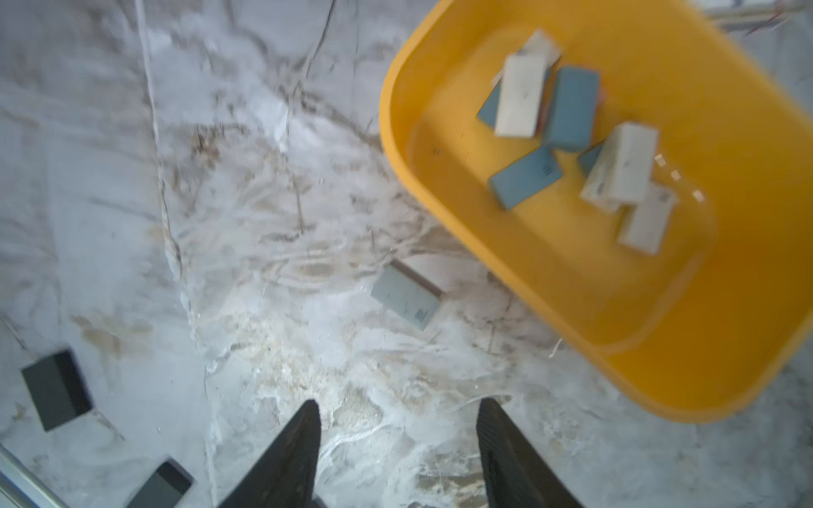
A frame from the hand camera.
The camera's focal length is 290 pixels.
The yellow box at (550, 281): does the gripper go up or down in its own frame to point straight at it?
Down.
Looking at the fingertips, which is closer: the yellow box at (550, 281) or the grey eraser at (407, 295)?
The grey eraser.
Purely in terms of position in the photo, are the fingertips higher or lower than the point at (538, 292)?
Lower.
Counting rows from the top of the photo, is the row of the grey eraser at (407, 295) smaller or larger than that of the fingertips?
Smaller.
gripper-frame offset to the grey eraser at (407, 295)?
0.003 m to the right, 0.024 m down, 0.101 m forward.
